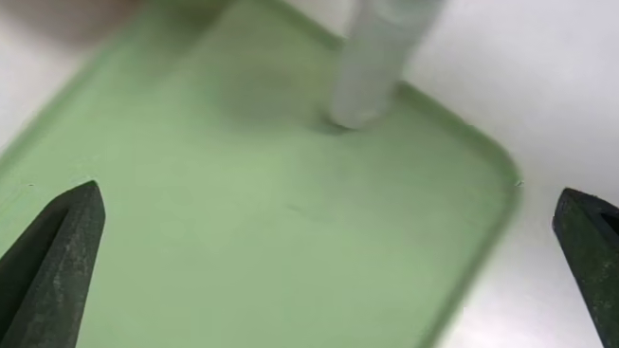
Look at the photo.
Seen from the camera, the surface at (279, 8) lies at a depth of 41.4 centimetres.
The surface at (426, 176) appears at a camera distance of 38.8 centimetres.
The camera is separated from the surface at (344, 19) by 42.2 centimetres.
